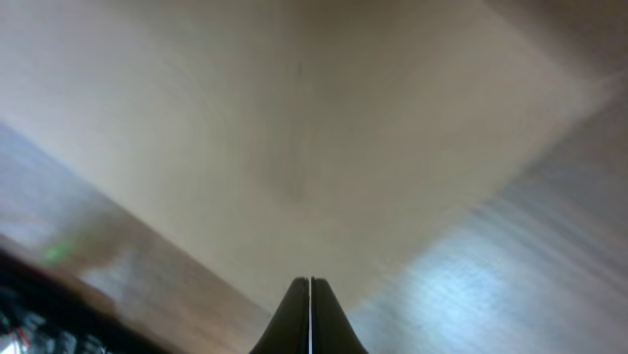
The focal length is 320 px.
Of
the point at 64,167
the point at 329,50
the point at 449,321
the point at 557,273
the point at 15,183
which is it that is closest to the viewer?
the point at 329,50

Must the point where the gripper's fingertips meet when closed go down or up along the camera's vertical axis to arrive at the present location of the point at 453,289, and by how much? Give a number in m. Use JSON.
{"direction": "down", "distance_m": 0.049}

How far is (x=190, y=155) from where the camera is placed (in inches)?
9.35

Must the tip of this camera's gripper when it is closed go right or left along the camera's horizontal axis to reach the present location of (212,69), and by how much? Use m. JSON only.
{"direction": "left", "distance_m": 0.064}

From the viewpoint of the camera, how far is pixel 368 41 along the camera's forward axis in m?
0.181

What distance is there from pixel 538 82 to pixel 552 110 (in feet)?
0.061

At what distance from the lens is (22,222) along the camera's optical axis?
31.3cm

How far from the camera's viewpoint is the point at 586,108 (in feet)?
0.559

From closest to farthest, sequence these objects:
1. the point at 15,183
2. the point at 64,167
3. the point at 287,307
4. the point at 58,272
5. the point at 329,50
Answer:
the point at 287,307, the point at 329,50, the point at 64,167, the point at 15,183, the point at 58,272

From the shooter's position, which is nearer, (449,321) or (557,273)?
(557,273)

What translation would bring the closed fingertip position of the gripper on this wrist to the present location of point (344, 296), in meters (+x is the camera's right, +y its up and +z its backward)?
(0.028, -0.063, -0.163)

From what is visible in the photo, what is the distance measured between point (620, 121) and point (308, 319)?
20.0cm

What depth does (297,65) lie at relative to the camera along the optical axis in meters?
0.195

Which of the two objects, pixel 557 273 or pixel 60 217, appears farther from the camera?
pixel 60 217

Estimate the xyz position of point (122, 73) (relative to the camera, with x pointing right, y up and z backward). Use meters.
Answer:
(-0.133, 0.072, -0.223)

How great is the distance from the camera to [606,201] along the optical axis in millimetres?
186

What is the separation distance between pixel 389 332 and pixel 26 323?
0.372 meters

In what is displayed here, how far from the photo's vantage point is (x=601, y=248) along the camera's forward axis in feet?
0.650

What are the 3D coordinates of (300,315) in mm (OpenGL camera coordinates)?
(-2, -31, -71)

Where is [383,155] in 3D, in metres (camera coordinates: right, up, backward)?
(0.046, 0.013, -0.205)

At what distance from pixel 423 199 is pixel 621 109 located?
0.112 meters

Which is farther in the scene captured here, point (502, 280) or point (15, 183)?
point (15, 183)

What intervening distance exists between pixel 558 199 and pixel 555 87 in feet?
0.225

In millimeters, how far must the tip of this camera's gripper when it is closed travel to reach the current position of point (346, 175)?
129

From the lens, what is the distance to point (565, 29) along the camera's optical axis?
15.9 cm

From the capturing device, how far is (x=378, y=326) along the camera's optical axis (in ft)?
0.865

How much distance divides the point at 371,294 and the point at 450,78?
169 mm
